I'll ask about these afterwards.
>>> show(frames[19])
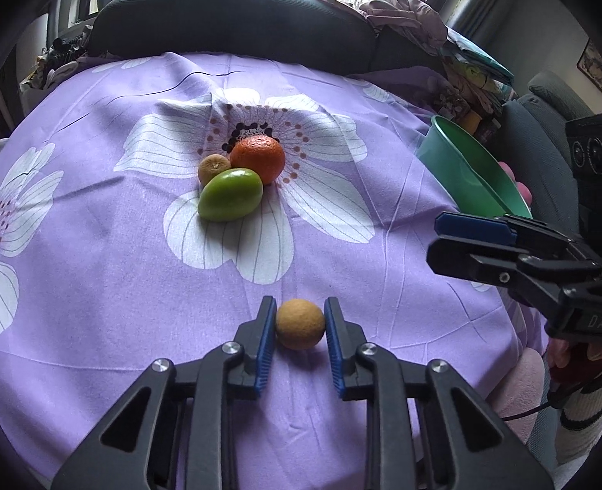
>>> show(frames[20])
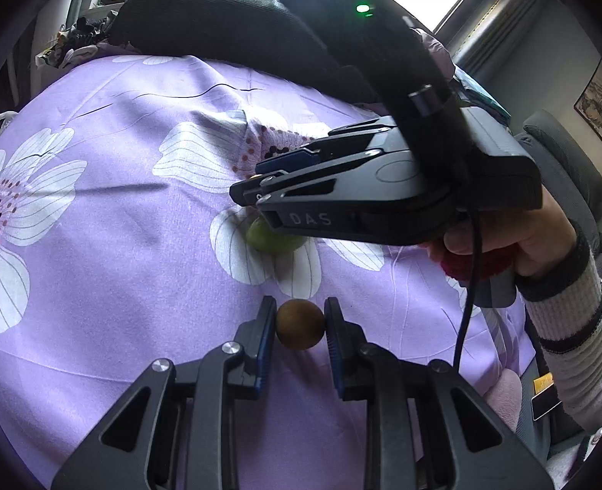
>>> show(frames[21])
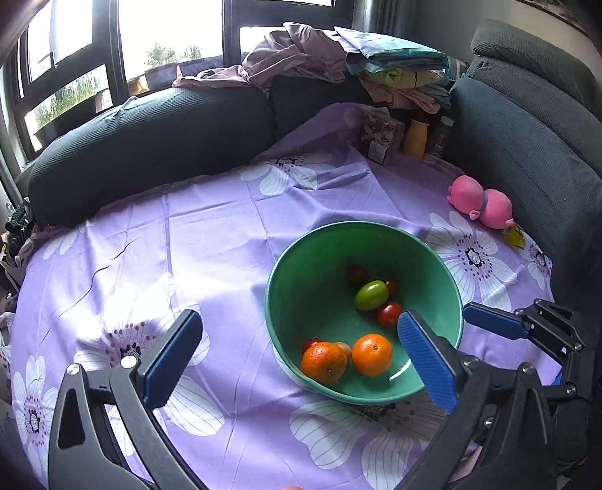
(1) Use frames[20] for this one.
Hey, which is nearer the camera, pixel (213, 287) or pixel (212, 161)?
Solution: pixel (213, 287)
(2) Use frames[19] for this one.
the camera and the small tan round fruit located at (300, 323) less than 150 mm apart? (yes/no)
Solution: yes
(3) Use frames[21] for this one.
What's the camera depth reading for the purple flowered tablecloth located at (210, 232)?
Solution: 372 mm
